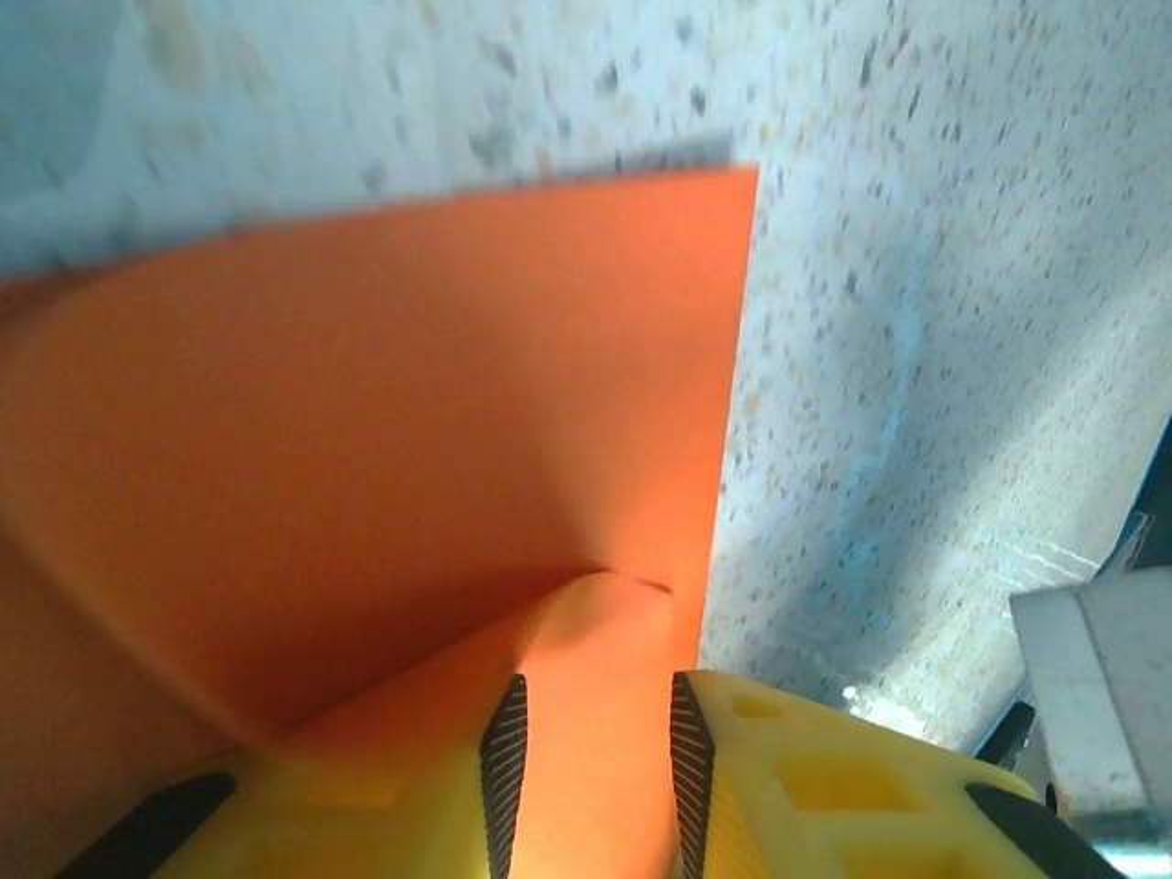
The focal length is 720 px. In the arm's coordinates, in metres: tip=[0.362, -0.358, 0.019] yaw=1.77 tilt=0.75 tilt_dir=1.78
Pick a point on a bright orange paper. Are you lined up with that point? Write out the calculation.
Bright orange paper: at (306, 449)
Where the gripper would land, going straight down: (569, 678)
Error right in the image ≈ -0.027 m
Error up in the image ≈ 0.043 m
Image right, in the arm's axes = (cos(yaw), sin(yaw)) = (cos(1.77), sin(1.77)) = (-0.198, 0.980)
Image up, in the arm's axes = (-sin(yaw), cos(yaw)) = (-0.980, -0.198)
Move = error right × image right + error up × image up = -0.027 × (-0.198, 0.980) + 0.043 × (-0.980, -0.198) = (-0.037, -0.035) m
New position = tip + move = (0.362, -0.358) + (-0.037, -0.035) = (0.325, -0.393) m
Distance to move = √((-0.037)² + (-0.035)²) = 0.051 m
Lined up (within 0.02 m)? 0.051 ≥ 0.02, so no
